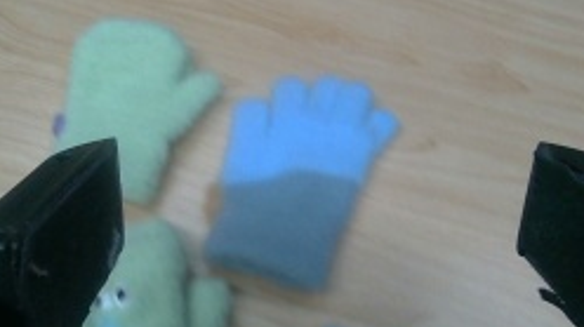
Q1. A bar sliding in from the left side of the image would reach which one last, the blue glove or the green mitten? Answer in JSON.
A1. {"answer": "the blue glove"}

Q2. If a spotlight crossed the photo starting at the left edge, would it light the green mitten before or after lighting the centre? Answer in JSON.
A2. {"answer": "before"}

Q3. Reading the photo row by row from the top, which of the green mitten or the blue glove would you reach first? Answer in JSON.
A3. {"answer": "the green mitten"}

